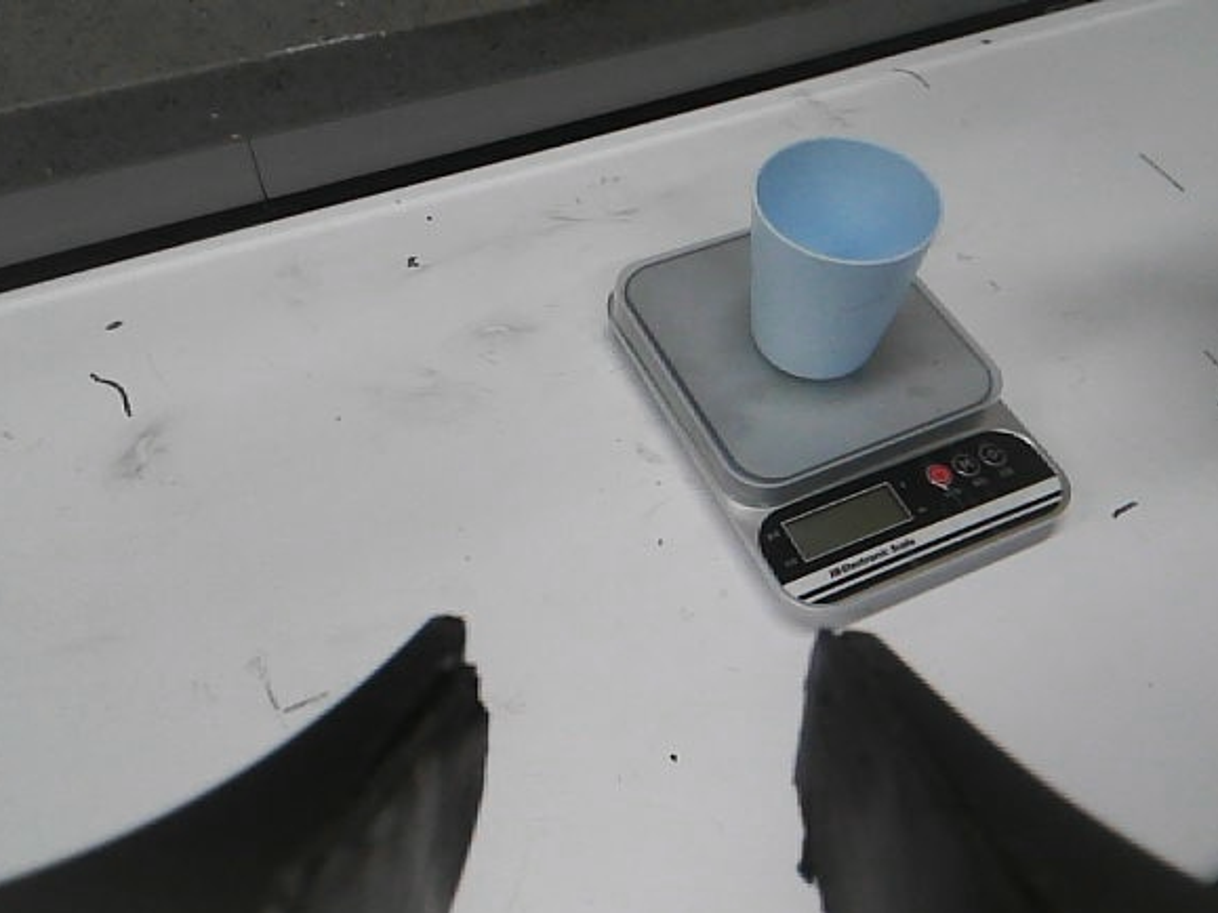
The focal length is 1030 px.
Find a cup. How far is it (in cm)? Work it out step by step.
Pixel: (844, 209)
Edge pixels: (772, 363), (874, 143)
Apparent span = √((874 − 772)² + (363 − 143)²) = 242 px
Real span ≈ 10.0 cm
Distance from the camera = focal length × real span / apparent span = 1030 × 10.0 / 242 = 42.6 cm
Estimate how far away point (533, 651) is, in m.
0.42
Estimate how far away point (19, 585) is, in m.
0.42
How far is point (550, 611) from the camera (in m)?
0.43
